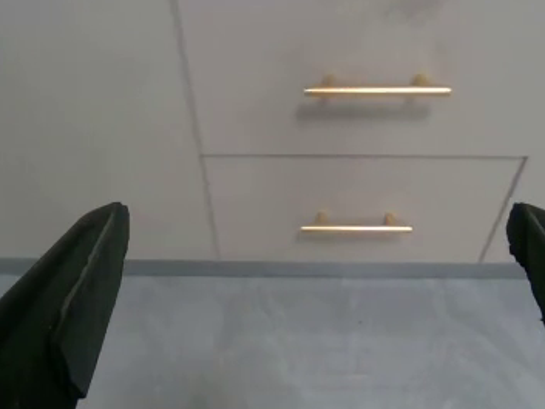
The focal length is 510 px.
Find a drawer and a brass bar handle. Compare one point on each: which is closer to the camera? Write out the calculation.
Drawer: pixel (443, 195), depth ≈ 66.0 cm
Brass bar handle: pixel (422, 88), depth ≈ 52.7 cm
Depths: 52.7 < 66.0
Closer: brass bar handle
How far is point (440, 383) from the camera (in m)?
0.760
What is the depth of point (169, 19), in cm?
49.3
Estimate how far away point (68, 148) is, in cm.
61.2
